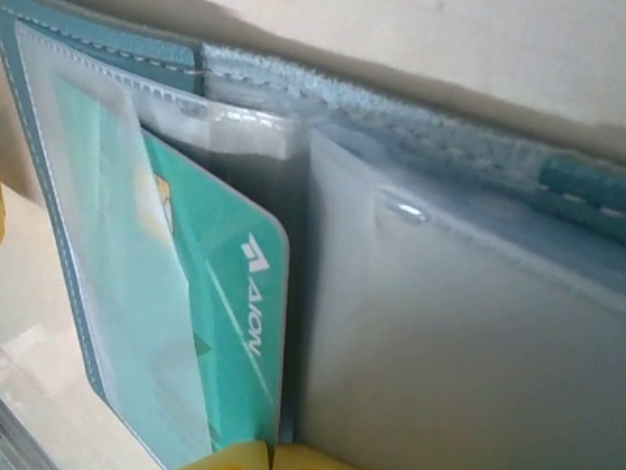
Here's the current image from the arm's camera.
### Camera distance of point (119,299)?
11.5 cm.

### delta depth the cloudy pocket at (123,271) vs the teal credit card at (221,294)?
2.4 cm.

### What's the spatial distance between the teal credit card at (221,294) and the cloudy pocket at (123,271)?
3.2 cm.

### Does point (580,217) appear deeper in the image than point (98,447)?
No.

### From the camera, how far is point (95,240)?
11.1 cm.

